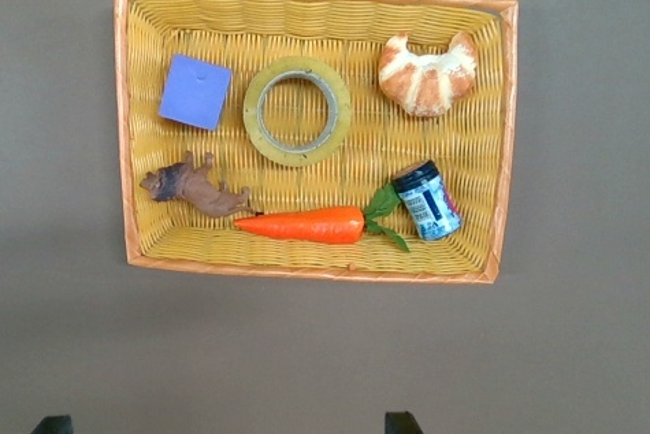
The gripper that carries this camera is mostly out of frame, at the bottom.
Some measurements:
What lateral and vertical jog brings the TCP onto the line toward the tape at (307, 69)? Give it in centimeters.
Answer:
right by 5.6 cm, then up by 17.7 cm
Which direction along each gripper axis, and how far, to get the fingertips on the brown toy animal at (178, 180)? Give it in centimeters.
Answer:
left by 7.6 cm, then up by 6.6 cm, then forward by 39.8 cm
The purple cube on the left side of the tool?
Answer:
yes
